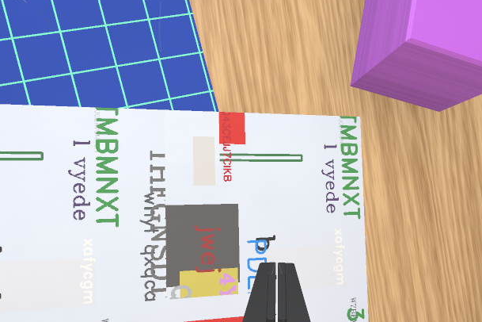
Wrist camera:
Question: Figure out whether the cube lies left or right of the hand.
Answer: That's right.

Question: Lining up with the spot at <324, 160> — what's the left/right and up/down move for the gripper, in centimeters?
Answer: About 2.4 centimeters right and 1.0 centimeters up.

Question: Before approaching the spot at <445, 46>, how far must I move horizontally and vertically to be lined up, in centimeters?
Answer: 6.9 centimeters right and 6.7 centimeters up in the gripper's own frame.

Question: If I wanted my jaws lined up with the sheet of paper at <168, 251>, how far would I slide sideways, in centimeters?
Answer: Best guess: 5.1 centimeters left.

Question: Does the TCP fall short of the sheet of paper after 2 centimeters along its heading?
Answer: yes

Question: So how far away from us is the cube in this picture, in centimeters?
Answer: Estimated at 15.1 centimeters.

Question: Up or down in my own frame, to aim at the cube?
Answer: I'd say up.

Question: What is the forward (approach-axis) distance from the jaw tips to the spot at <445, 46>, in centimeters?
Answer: That'd be 5.9 centimeters.

